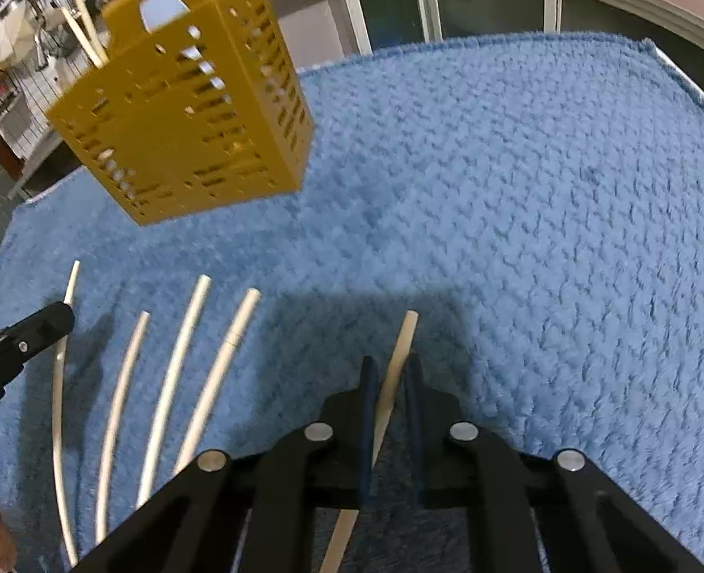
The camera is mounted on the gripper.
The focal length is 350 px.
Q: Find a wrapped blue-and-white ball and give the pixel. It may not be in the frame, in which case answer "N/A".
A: N/A
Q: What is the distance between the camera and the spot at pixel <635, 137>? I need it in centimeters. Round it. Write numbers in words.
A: Seventeen centimetres.
